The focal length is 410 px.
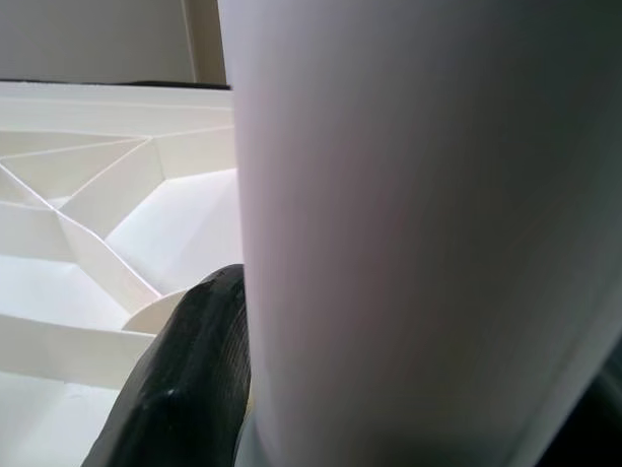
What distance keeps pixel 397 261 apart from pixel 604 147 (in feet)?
0.087

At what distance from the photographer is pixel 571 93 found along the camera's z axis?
0.043 metres

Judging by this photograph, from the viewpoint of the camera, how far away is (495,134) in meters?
0.044

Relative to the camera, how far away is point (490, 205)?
4.7cm

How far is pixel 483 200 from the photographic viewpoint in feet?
0.153

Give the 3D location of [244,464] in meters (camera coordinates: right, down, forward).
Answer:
(-0.011, 0.039, 0.070)

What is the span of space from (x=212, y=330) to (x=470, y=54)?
52mm

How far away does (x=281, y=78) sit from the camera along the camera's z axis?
0.051 meters

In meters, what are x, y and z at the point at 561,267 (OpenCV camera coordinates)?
(0.032, 0.004, 0.052)

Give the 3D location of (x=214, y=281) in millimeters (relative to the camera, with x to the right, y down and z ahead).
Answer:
(-18, 9, 77)

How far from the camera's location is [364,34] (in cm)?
4.4

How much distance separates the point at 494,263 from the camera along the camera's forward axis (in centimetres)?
5.0

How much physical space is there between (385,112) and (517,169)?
0.016 m

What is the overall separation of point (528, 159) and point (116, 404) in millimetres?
64

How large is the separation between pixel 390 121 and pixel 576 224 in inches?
1.05

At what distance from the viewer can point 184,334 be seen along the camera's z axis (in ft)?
0.208

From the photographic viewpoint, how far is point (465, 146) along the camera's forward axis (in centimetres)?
4.5
